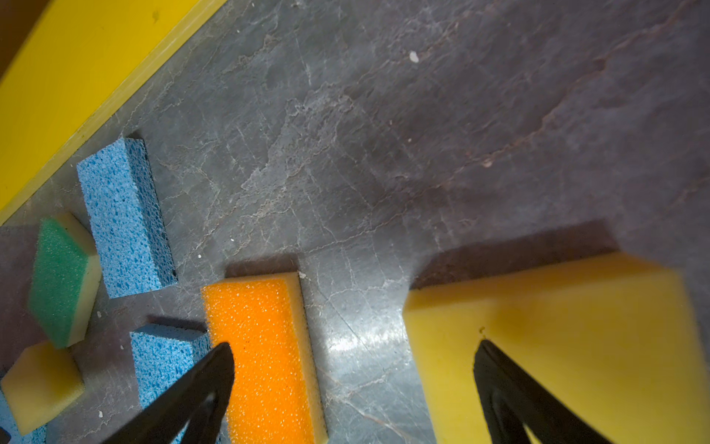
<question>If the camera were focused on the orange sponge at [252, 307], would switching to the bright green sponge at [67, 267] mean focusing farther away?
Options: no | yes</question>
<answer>yes</answer>
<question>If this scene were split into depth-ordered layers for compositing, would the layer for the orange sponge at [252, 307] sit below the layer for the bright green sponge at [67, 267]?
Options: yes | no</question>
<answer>no</answer>
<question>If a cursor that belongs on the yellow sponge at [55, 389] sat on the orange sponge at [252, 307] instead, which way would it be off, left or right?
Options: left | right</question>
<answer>right</answer>
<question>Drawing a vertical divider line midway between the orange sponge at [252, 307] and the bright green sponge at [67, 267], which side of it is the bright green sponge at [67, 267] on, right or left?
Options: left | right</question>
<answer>left</answer>
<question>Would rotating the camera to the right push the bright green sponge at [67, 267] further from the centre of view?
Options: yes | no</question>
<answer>yes</answer>
